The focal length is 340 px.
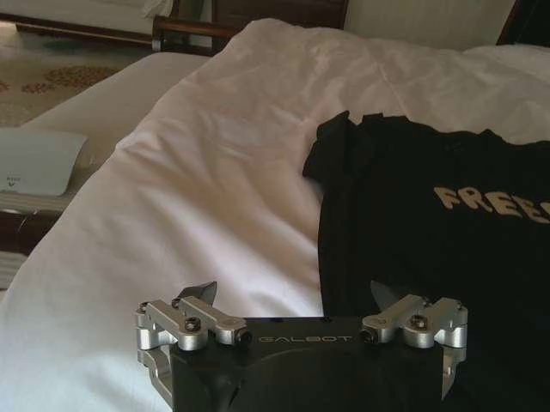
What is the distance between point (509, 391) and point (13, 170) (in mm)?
810

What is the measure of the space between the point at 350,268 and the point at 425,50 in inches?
57.42

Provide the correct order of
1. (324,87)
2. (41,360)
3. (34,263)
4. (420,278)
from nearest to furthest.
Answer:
(41,360)
(34,263)
(420,278)
(324,87)

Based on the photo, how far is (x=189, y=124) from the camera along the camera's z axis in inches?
18.55

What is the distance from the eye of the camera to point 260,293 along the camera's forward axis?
29.1 cm

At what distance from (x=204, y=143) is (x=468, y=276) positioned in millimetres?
354

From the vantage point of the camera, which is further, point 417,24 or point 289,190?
point 417,24

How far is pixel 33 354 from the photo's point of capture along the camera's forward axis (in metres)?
0.220

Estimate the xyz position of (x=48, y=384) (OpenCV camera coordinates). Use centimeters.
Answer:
(-14.6, 11.3, 21.7)

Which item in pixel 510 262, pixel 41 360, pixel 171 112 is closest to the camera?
pixel 41 360

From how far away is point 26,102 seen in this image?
2075 millimetres

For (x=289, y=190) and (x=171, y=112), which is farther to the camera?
(x=171, y=112)

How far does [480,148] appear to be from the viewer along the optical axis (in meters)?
0.590

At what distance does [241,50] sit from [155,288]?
84.2 cm

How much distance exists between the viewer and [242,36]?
1172 millimetres

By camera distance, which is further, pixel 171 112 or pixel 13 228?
pixel 171 112

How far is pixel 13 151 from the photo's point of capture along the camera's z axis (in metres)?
0.663

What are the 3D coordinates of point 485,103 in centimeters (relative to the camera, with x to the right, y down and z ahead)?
(51.6, -26.4, 83.0)

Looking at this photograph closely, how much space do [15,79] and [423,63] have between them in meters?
2.648

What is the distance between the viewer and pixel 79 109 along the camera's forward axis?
96.9cm

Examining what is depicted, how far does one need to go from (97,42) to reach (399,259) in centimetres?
363.0

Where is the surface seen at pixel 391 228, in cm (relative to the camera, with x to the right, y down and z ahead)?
(13.1, 2.1, 38.5)

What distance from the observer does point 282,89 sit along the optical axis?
75.2 cm
